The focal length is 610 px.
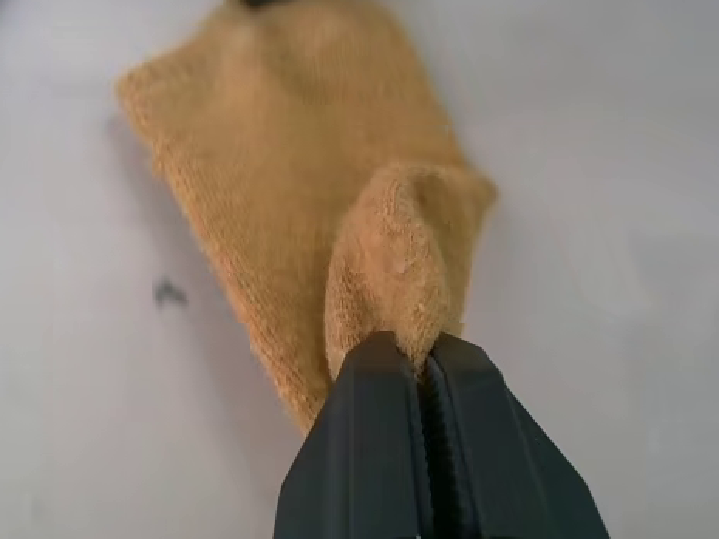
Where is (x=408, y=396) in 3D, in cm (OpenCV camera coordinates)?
(0.6, 1.5, 7.3)

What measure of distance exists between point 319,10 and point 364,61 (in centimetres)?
2.4

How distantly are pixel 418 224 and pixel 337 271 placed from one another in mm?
22

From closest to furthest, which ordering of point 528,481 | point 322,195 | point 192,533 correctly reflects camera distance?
point 528,481 < point 192,533 < point 322,195

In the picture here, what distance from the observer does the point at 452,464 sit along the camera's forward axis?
2.56 inches

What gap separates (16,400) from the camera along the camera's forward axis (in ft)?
0.44

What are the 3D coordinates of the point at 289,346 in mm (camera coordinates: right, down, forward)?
(-13, 15, 117)

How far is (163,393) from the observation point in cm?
13.3

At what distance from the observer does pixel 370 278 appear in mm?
109

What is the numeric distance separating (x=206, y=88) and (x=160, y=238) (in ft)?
0.14

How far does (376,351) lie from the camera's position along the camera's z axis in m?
0.08

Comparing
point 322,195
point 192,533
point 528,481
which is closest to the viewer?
point 528,481

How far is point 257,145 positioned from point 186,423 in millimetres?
70

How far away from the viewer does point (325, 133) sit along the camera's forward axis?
162mm

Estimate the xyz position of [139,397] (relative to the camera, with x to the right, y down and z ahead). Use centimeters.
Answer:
(-4.9, 2.8, 13.3)

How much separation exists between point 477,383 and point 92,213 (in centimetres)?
12.6

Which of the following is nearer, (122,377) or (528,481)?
(528,481)

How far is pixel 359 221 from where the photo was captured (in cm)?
12.3

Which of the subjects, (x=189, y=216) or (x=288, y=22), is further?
(x=288, y=22)

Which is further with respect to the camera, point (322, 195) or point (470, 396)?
point (322, 195)

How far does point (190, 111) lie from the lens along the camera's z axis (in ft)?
0.52

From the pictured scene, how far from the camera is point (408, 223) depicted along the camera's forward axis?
108 millimetres

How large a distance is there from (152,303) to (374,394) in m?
0.09
